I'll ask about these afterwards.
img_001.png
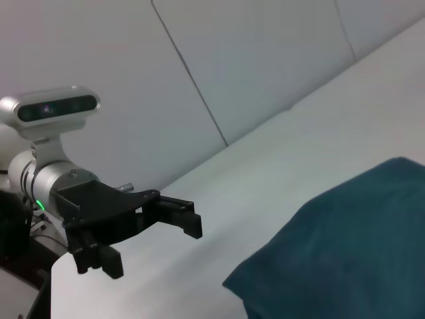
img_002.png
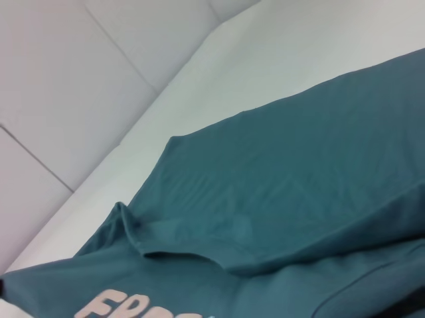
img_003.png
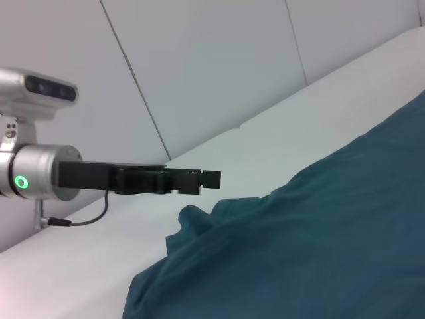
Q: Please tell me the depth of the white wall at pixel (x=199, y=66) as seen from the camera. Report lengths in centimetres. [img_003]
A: 83.7 cm
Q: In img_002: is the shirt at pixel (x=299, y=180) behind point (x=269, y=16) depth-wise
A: no
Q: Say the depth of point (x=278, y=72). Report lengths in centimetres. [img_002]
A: 70.5 cm
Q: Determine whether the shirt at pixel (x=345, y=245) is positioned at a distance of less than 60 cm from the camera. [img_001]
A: yes
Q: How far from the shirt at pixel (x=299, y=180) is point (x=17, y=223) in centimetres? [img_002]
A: 72.7 cm
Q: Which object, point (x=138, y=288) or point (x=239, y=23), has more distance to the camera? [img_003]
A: point (x=239, y=23)
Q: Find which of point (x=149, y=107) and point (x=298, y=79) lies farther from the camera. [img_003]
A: point (x=298, y=79)
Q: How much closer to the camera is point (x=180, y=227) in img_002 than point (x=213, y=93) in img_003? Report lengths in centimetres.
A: 36.0 cm
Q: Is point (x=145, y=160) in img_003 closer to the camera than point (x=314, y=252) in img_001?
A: no
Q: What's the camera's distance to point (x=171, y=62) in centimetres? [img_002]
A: 124.5 cm
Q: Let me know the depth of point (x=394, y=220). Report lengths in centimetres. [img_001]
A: 41.1 cm
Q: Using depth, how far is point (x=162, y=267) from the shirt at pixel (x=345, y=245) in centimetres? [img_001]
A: 26.8 cm
